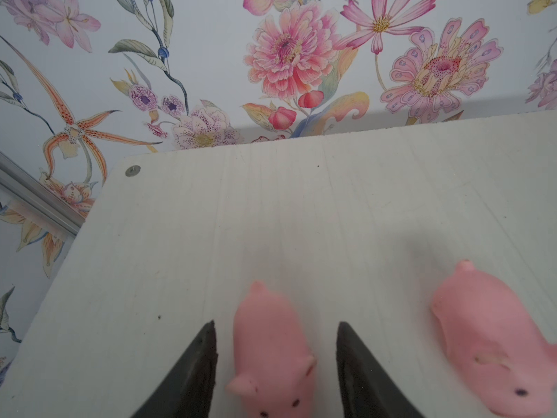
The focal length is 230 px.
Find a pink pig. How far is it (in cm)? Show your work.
Position in the image: (508, 364)
Edge pixels: (466, 383), (526, 310)
Size in the image = √((526 - 466)² + (383 - 310)²) = 94 px
Real size ≈ 3.3 cm
Depth = focal length × real size / size in the image = 230 × 3.3 / 94 = 8.1 cm
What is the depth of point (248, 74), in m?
0.321
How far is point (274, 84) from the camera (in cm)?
33.4
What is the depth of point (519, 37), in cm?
30.0
